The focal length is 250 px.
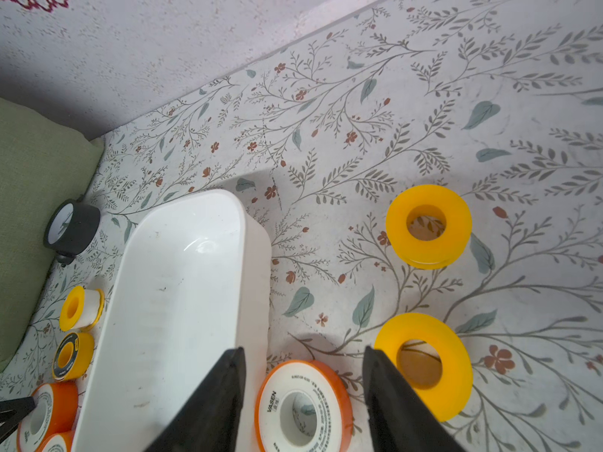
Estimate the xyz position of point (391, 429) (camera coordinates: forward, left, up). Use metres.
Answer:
(0.077, -0.027, -0.057)

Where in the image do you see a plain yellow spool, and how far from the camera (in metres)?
(453, 376), 0.156 metres

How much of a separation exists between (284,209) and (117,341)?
21.2cm

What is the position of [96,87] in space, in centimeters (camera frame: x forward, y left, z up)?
(52.6, 43.0, 27.2)

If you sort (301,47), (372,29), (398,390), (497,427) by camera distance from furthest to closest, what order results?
(301,47)
(372,29)
(497,427)
(398,390)

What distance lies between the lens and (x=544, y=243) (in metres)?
0.18

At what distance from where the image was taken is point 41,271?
456mm

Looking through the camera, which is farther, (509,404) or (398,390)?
(509,404)

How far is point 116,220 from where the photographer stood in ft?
1.45

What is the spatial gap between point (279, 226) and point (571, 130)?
25.8 centimetres

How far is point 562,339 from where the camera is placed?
15.9cm

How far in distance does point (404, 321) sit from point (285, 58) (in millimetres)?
378

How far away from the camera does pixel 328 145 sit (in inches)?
11.42

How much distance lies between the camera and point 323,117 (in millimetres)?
309

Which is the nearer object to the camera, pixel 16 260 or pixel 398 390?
pixel 398 390

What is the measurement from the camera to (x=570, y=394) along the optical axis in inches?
5.90

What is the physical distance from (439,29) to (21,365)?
2.485ft

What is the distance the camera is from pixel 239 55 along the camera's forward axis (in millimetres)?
453
